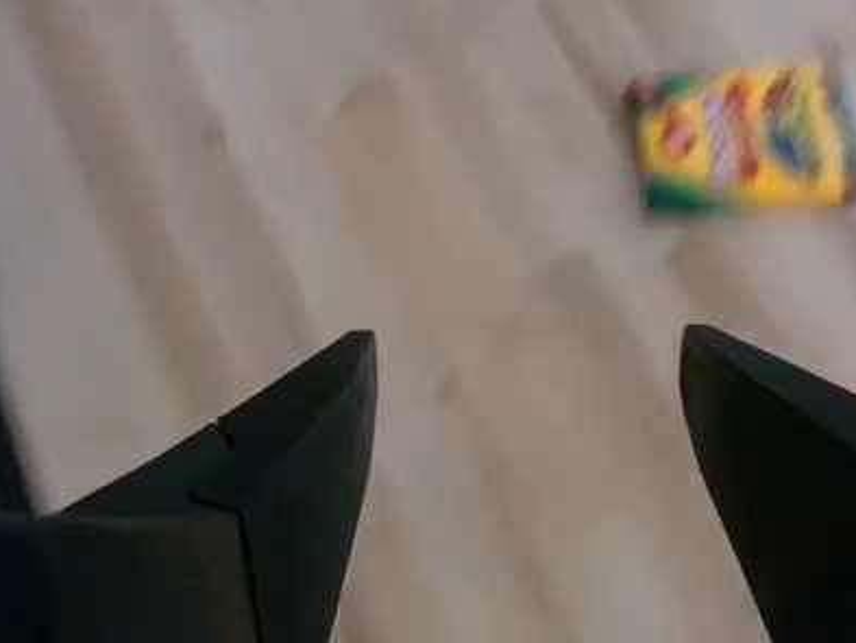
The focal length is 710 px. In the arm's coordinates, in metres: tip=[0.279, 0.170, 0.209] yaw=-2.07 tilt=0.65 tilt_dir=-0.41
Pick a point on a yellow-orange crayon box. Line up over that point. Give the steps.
Yellow-orange crayon box: at (748, 142)
Going straight down, the gripper lands at: (529, 424)
Gap right in the image ≈ 0.109 m
Gap up in the image ≈ 0.135 m
Image right, in the arm's axes = (cos(yaw), sin(yaw)) = (cos(-2.07), sin(-2.07)) = (-0.479, -0.878)
Image up, in the arm's axes = (-sin(yaw), cos(yaw)) = (0.878, -0.479)
Move = gap right × image right + gap up × image up = 0.109 × (-0.479, -0.878) + 0.135 × (0.878, -0.479) = (0.066, -0.160) m
Target = tip + move = (0.279, 0.170) + (0.066, -0.160) = (0.345, 0.010) m
Distance to move = √(0.066² + (-0.160)²) = 0.173 m
Lined up before the move (within 0.02 m)? 0.173 ≥ 0.02, so no
